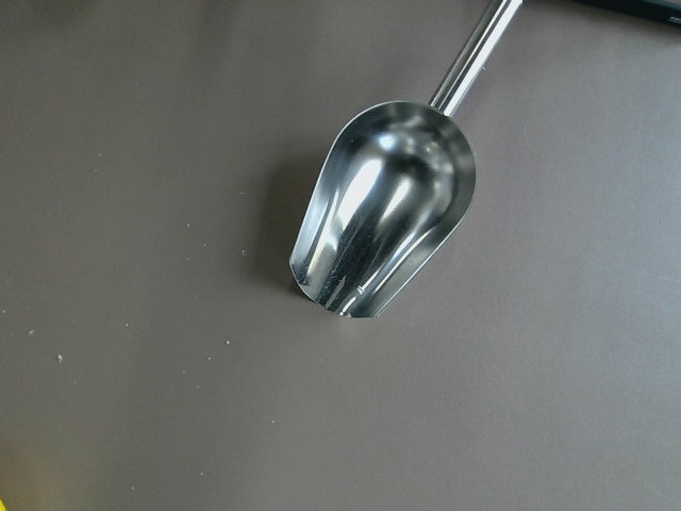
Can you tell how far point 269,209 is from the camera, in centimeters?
~35.4cm

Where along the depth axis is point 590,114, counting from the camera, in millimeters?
~373mm

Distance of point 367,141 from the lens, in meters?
~0.333m

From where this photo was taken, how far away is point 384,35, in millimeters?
~376mm

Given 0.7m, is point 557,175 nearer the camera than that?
Yes

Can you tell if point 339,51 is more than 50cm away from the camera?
No

